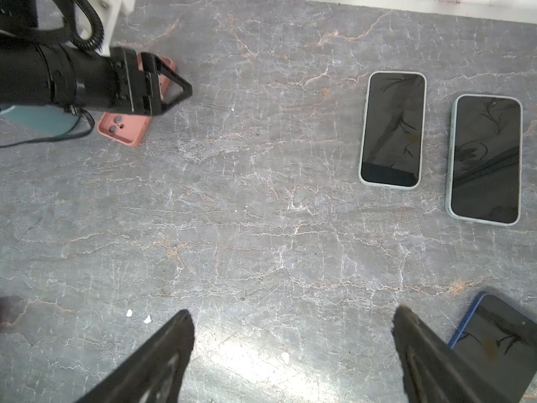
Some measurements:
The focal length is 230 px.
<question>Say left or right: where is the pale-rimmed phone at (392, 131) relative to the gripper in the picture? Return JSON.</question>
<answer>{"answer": "right"}</answer>
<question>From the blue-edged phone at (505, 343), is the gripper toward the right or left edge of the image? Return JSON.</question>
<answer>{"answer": "left"}</answer>
